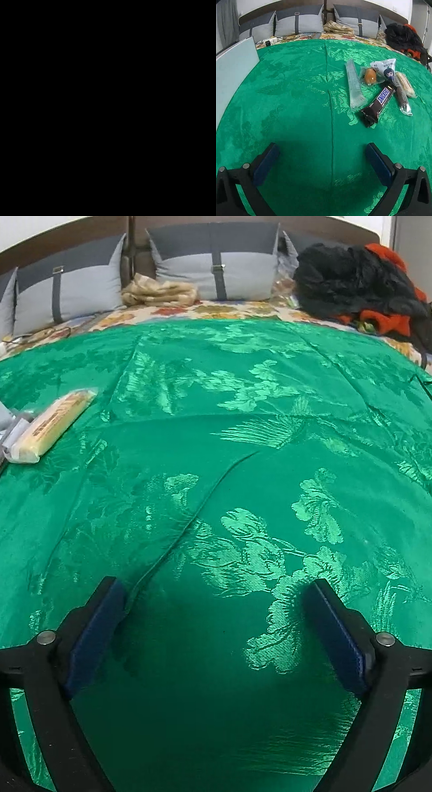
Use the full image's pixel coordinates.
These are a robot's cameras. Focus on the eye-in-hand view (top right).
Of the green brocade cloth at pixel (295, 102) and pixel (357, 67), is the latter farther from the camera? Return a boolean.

True

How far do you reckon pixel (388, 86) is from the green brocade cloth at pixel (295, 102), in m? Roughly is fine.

Approximately 0.17 meters.

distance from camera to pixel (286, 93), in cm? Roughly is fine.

Pixel (286, 93) sits about 16 centimeters away.

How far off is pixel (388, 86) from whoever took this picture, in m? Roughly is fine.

Around 0.16 meters.

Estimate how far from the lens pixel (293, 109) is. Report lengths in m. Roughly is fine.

It's roughly 0.14 meters from the lens.

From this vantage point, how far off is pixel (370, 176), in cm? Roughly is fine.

It's about 9 centimeters away.

